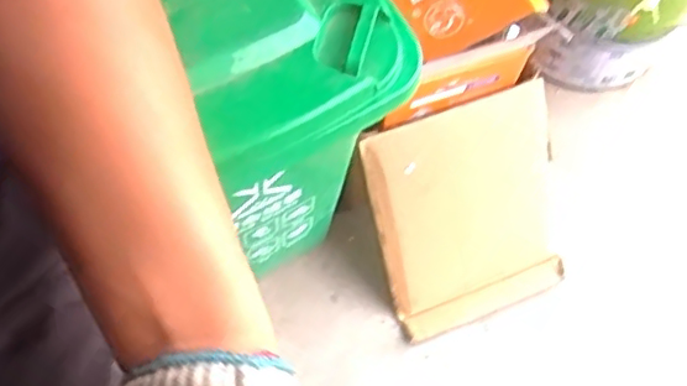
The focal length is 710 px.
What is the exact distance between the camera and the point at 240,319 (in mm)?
272

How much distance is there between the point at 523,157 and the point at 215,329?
2.378ft

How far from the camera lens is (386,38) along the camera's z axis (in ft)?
2.004

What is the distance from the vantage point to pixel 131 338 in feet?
0.909

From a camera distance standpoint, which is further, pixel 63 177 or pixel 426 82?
pixel 426 82

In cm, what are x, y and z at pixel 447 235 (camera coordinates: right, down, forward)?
(13.3, 5.4, 90.9)

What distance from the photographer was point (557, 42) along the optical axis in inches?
41.82

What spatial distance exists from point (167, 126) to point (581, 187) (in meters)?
0.843

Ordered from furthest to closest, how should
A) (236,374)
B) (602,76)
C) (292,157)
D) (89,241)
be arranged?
(602,76), (292,157), (89,241), (236,374)

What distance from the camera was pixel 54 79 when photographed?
28.8cm

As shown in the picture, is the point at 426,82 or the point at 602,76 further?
the point at 602,76

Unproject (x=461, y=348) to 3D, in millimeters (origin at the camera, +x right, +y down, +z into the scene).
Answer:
(156, 204, 937)

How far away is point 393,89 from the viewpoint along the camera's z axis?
1.991ft

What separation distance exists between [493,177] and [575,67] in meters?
0.289

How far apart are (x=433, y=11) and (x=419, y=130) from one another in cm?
14.7

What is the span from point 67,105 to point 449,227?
67.2 centimetres

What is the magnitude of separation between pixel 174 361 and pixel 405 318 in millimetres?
711

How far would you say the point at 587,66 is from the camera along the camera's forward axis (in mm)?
1075

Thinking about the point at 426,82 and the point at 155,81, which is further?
the point at 426,82

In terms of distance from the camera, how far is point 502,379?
0.943 meters

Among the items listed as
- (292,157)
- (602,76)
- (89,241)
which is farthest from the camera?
(602,76)

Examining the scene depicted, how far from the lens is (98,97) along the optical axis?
0.947ft

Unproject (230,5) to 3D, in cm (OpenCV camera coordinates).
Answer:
(-9.4, -15.6, 59.1)
